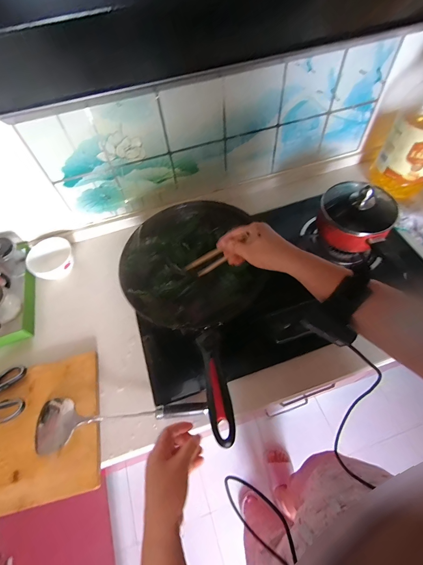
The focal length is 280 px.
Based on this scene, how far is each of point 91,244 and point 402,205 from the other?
880 mm

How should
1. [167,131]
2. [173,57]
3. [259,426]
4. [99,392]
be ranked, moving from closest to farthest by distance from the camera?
[99,392] < [167,131] < [173,57] < [259,426]

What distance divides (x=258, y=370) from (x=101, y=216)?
1.965 ft

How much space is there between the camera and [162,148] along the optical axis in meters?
0.697

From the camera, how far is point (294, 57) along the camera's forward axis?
62.6 cm

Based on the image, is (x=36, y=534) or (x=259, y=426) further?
(x=259, y=426)

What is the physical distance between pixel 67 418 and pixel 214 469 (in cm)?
83.6

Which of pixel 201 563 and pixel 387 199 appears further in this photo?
pixel 201 563

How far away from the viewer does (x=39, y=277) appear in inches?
29.14

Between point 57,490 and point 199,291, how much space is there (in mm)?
439

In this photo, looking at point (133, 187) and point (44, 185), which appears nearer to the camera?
point (44, 185)

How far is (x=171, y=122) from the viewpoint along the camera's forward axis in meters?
0.657

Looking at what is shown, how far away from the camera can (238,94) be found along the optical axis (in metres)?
0.646

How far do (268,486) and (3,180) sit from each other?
134.7 cm

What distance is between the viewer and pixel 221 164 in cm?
78.6

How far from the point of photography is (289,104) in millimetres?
709

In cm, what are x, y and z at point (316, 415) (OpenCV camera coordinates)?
(47.4, 60.3, 127.2)

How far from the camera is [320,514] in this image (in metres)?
0.396

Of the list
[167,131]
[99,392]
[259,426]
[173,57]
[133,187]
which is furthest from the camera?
[259,426]

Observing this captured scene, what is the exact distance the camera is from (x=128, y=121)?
0.620 m

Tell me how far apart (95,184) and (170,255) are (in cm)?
29.8

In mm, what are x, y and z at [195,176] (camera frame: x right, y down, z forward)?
(-45, -297, 788)

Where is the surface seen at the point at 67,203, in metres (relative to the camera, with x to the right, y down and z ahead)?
(-0.378, -0.206, 0.735)
